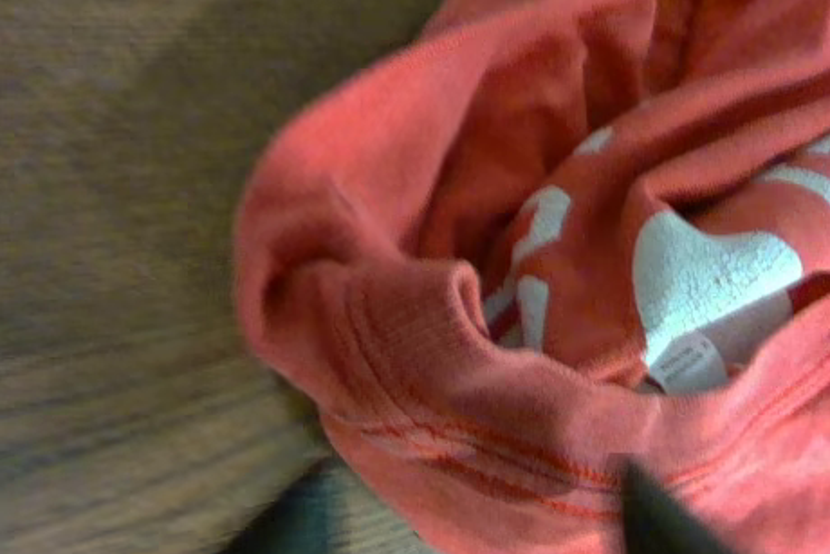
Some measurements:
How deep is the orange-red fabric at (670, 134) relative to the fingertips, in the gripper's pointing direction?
6.4 cm
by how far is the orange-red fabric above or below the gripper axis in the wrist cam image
up by 4.3 cm
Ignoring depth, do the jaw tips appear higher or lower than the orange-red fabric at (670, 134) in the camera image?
lower
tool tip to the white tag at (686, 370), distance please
7.0 cm
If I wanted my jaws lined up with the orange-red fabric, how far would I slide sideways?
right by 4.5 cm
